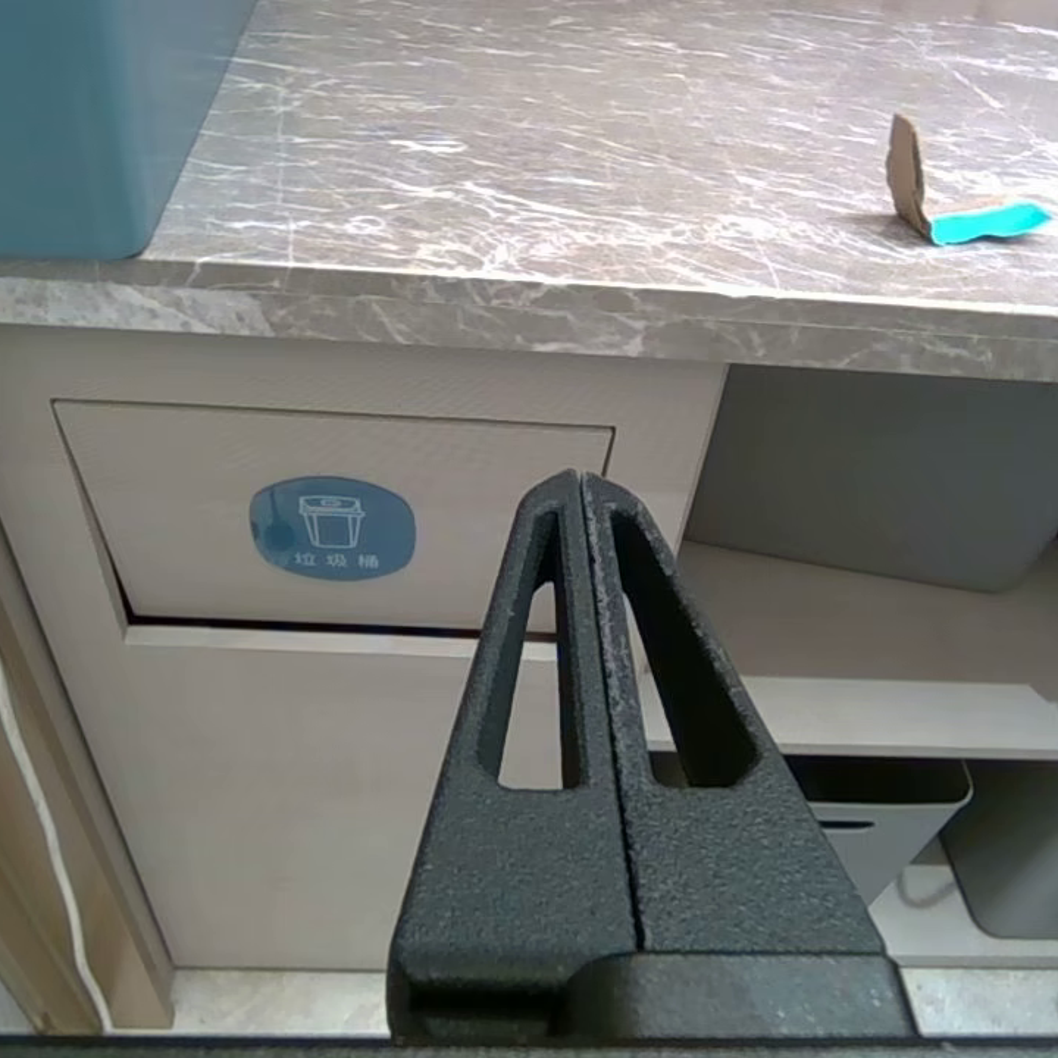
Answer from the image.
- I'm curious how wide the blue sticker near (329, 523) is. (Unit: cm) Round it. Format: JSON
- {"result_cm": 10}
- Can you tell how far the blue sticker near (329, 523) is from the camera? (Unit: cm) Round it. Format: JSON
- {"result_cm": 59}
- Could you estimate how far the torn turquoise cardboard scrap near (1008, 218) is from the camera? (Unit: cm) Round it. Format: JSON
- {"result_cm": 49}
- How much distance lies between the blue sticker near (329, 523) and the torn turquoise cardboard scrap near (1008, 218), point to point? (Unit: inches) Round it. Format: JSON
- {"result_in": 16}
